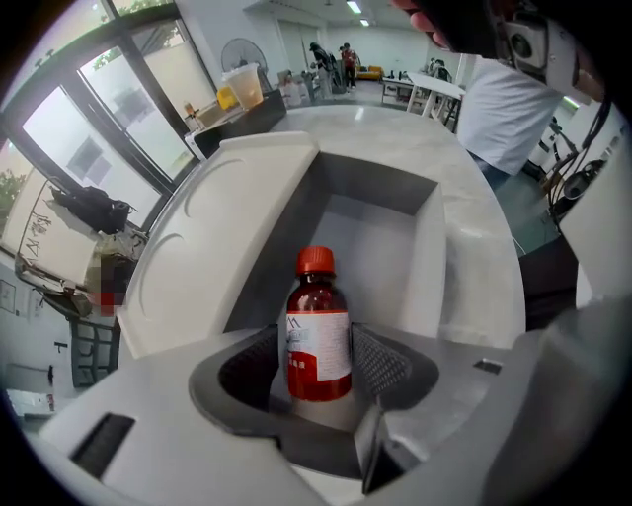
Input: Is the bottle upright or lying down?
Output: Upright
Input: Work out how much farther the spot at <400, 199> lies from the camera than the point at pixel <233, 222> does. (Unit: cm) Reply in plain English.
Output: Relative to the point at pixel <233, 222>, the spot at <400, 199> is further back by 4.1 centimeters.
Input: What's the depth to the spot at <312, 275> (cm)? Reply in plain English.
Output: By my estimate, the spot at <312, 275> is 11.0 centimeters from the camera.
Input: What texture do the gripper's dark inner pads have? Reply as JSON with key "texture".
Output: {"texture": "small raised bumps or dimples"}
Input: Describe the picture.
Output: A wide-angle view from a gripper shows a small bottle with a red cap between its jaws, in front of an open grey-and-white box on a round table in a bright room with people in the background.
